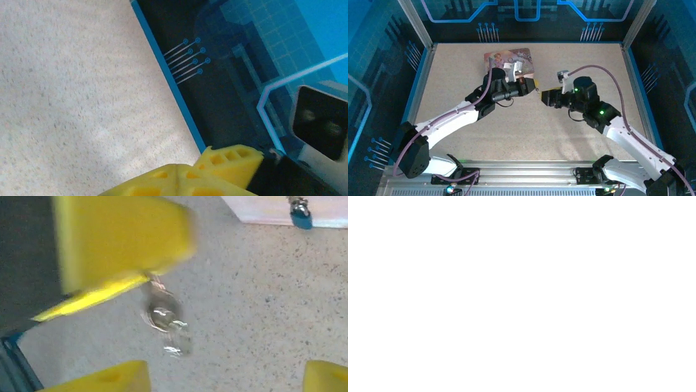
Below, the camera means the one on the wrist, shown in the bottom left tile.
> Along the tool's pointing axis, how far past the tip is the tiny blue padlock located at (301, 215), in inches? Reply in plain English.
The approach depth from the fingertips to the tiny blue padlock located at (301, 215) is about 11.7 in.
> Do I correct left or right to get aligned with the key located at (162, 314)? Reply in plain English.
The key located at (162, 314) is positioned to the gripper's left.
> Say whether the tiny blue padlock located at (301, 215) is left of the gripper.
no
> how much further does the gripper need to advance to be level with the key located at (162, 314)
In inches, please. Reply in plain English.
Only counting the approach direction, the key located at (162, 314) is forward of the fingertip plane by 0.9 in.
